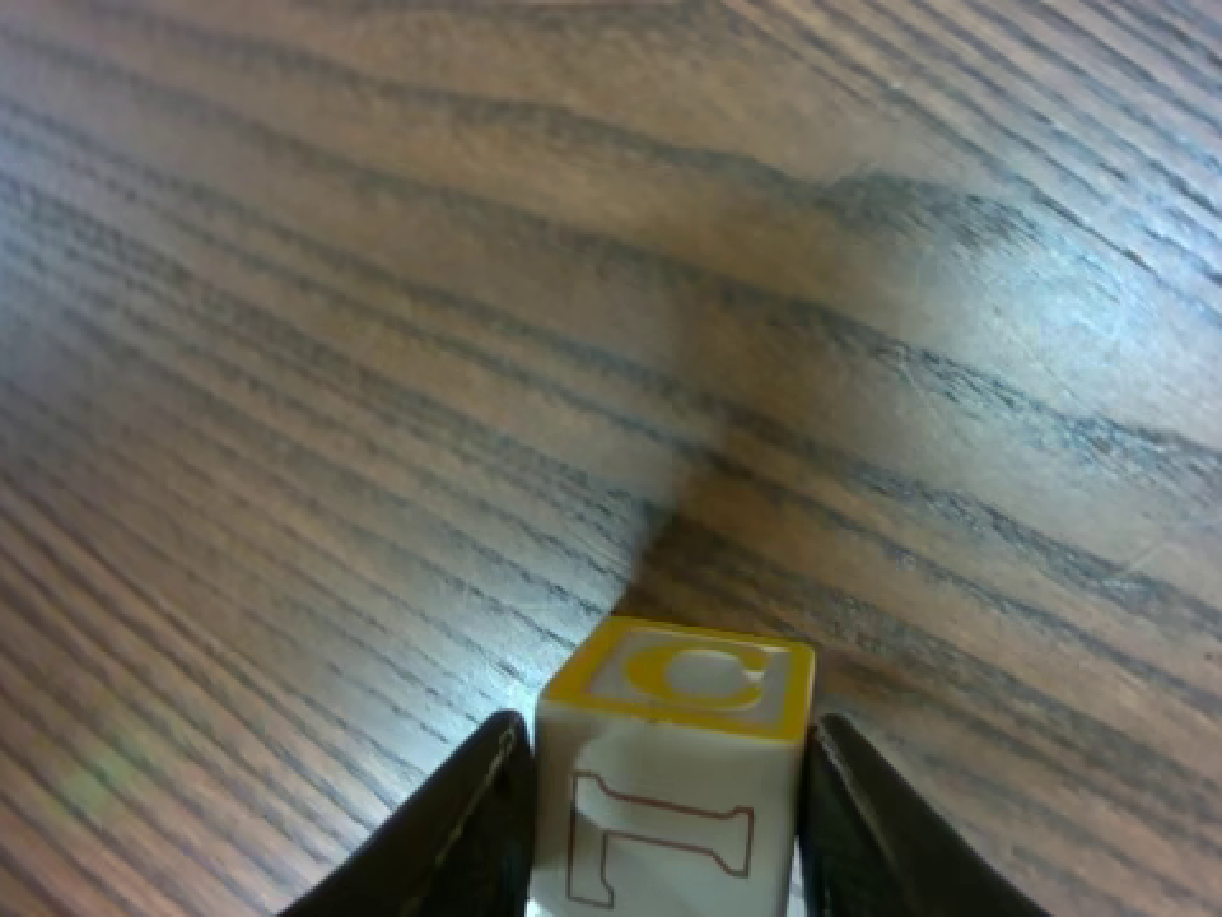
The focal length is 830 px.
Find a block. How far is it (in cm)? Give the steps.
Position in the image: (675, 701)
Endpoints: (539, 760), (794, 790)
Size in the image = sqrt((794 - 539)^2 + (790 - 760)^2) = 257 px
Physical size: about 2.8 cm
Distance = focal length * physical size / size in the image = 830 * 2.8 / 257 = 9.0 cm
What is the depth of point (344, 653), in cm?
12.9
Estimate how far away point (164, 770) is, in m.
0.139
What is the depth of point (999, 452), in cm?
10.6
